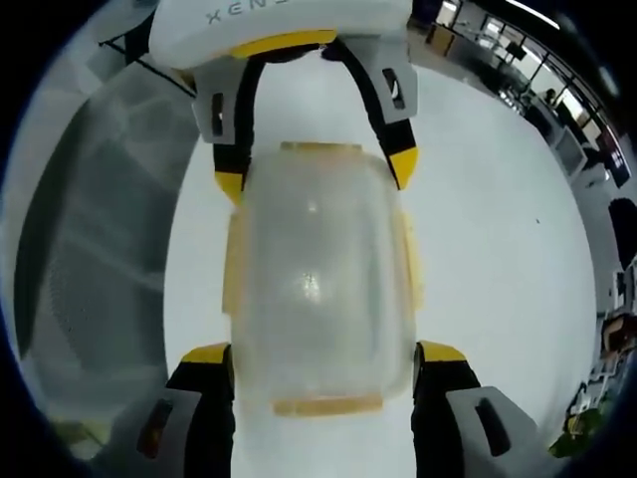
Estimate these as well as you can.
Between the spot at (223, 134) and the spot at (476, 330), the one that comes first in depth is the spot at (223, 134).
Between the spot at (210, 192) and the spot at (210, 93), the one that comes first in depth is the spot at (210, 93).
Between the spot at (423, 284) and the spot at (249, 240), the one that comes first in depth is the spot at (249, 240).
